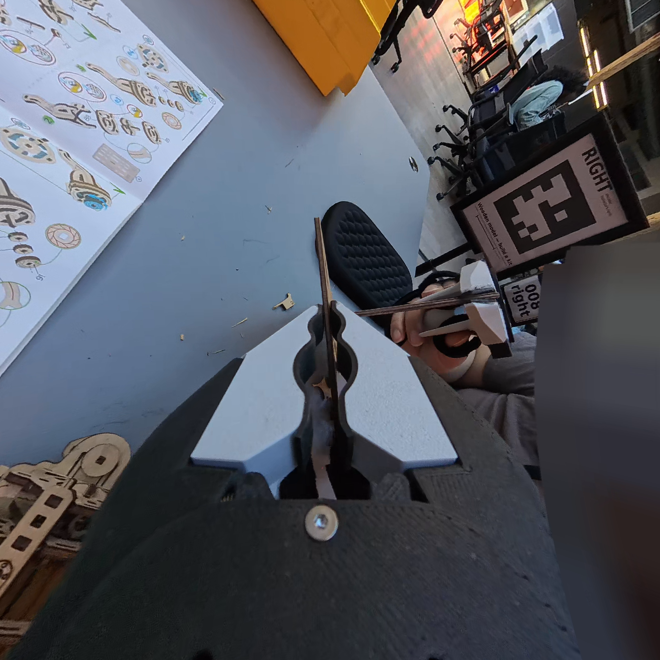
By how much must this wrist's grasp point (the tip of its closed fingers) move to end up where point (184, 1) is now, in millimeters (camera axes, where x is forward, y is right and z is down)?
(116, -140, -305)

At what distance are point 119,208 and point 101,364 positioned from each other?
10.4cm

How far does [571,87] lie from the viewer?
8.108 ft

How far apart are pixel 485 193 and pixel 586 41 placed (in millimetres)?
6840

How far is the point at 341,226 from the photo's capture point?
342 mm

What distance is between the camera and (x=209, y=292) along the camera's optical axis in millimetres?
229

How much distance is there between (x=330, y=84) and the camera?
386 mm

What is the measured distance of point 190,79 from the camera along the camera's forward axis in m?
0.257

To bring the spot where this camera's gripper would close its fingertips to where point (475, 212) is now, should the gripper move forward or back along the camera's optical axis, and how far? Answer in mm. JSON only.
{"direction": "forward", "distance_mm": 579}

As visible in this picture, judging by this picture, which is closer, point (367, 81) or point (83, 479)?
point (83, 479)

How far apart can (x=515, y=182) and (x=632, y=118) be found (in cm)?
723.4

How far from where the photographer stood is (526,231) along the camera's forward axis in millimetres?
687

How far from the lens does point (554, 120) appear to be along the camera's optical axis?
2.109m

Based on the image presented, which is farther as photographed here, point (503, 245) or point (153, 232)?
point (503, 245)

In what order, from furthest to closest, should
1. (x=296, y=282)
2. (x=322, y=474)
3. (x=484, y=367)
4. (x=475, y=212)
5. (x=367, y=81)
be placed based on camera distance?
(x=475, y=212) → (x=367, y=81) → (x=484, y=367) → (x=296, y=282) → (x=322, y=474)

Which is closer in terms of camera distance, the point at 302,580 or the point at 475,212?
the point at 302,580

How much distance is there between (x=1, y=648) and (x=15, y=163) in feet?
0.715

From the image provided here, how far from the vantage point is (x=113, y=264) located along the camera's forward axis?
187 millimetres

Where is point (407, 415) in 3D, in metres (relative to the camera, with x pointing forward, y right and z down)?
(0.075, 0.021, 0.023)

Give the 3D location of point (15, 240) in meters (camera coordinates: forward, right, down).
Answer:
(0.149, -0.170, -0.048)

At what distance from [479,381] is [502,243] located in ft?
1.591

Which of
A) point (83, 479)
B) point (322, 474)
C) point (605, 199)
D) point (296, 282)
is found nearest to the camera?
point (83, 479)

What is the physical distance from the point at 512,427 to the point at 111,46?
53.2 centimetres

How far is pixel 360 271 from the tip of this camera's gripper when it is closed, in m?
0.209

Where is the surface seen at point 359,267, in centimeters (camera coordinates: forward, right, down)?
(35.1, 3.8, -7.9)

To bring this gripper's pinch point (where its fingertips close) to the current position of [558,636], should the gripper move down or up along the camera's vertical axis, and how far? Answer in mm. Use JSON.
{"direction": "down", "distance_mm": 57}

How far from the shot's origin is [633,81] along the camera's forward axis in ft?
15.367
